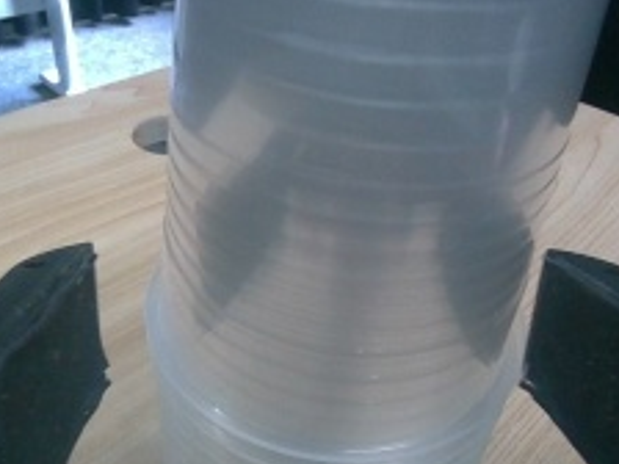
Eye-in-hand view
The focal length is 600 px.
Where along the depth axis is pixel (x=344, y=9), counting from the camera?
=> about 6.5 cm
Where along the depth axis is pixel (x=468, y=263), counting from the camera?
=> about 8.0 cm
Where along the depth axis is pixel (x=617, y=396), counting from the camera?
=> about 8.3 cm
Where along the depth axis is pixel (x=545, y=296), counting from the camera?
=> about 9.9 cm
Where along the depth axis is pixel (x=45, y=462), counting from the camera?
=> about 7.3 cm
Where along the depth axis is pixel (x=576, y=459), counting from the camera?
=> about 20.1 cm
